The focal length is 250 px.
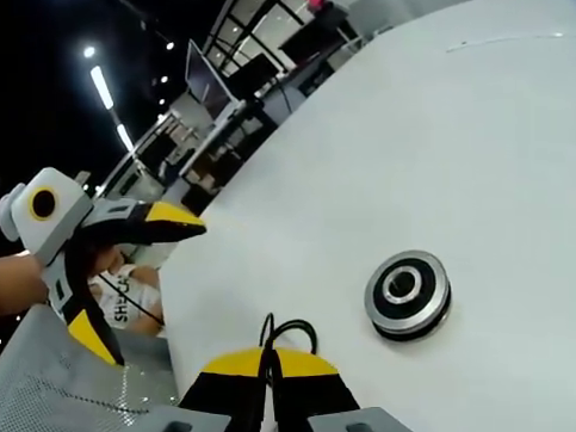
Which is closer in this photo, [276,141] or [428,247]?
[428,247]

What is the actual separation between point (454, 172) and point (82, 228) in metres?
0.293

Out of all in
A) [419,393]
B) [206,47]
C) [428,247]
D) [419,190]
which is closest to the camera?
[419,393]

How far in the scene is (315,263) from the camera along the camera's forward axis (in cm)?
19.3

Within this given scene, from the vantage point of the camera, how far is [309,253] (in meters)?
0.204

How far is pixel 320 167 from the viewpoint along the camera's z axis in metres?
0.298

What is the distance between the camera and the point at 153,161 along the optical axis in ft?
8.602

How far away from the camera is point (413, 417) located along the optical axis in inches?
2.92

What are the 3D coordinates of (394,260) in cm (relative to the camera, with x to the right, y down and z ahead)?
(5.5, 2.3, 12.1)

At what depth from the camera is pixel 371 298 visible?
11.5 centimetres

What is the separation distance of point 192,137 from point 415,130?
3705mm

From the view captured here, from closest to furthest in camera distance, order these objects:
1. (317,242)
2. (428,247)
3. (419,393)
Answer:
(419,393) < (428,247) < (317,242)

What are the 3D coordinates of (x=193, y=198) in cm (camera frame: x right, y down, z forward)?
(-107.6, -20.3, 275.5)

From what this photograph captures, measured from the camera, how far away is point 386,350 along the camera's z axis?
0.109 m

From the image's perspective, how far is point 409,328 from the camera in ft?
0.312

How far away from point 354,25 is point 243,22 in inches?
75.16

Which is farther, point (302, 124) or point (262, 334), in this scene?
point (302, 124)

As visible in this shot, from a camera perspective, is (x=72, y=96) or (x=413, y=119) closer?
(x=413, y=119)

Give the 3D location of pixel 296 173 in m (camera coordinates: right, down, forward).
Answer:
(0.011, -0.057, 0.336)

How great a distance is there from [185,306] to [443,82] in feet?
1.407

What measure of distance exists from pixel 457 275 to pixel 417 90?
262 millimetres

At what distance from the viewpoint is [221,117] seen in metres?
0.706

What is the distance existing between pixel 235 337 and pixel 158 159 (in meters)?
2.955
